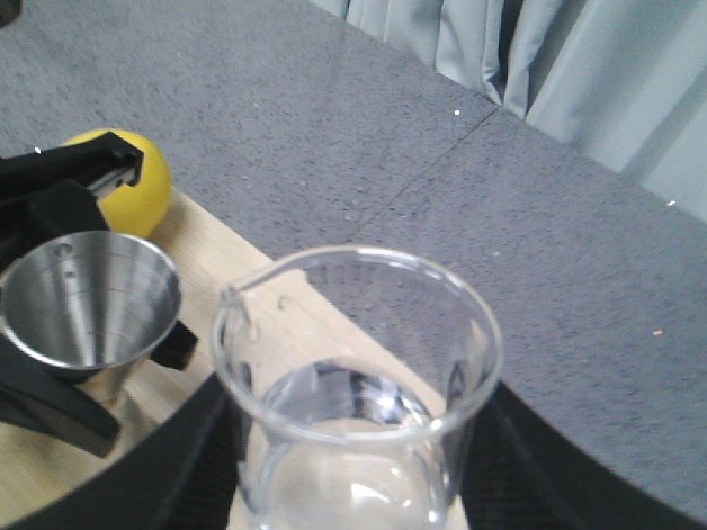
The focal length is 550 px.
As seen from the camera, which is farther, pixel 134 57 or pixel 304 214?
pixel 134 57

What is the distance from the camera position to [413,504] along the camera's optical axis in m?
0.122

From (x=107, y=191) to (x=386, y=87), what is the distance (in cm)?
36.9

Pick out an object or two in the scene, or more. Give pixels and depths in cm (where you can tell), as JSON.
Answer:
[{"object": "clear glass beaker", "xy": [358, 389]}, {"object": "jigger", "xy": [89, 305], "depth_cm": 16.9}]

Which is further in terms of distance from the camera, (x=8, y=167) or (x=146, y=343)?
(x=8, y=167)

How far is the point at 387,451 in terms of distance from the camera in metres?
0.131

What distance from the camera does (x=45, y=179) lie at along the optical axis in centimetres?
19.9

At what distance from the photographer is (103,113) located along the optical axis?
42.2cm

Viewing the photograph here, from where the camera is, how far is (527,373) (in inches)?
13.85

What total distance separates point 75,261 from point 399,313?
106 millimetres

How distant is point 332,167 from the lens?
1.449 ft

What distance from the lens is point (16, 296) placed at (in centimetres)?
15.0

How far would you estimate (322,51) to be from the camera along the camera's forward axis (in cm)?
55.2

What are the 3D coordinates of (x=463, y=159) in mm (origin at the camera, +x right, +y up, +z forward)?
(97, 94, 486)

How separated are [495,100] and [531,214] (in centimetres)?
15.6

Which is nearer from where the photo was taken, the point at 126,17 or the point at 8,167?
the point at 8,167

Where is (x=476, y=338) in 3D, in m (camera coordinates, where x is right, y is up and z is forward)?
(0.023, -0.014, 0.103)

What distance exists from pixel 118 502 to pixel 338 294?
0.059 meters
